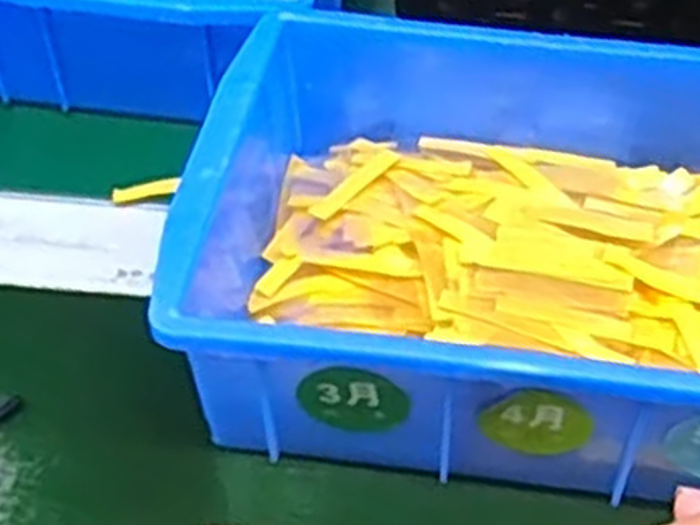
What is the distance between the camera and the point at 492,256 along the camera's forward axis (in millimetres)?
313

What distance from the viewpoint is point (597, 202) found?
1.106ft

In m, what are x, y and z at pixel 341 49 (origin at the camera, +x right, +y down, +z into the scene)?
(-0.002, -0.069, 0.345)

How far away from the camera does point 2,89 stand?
0.409 m

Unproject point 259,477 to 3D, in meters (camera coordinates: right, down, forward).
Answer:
(-0.024, 0.059, 0.301)

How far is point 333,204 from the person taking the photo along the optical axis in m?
0.331

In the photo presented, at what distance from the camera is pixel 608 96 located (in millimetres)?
340

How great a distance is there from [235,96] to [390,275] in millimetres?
70

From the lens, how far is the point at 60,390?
32.3cm

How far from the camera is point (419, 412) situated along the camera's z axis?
0.277m

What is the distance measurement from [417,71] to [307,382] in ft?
0.400

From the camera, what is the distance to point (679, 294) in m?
0.307

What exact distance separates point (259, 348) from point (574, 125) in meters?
0.148

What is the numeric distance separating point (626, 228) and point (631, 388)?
8.9cm

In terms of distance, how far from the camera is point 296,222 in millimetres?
336

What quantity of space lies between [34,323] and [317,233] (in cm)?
9.1

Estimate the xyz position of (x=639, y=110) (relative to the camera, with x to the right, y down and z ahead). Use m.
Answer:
(0.096, -0.050, 0.344)
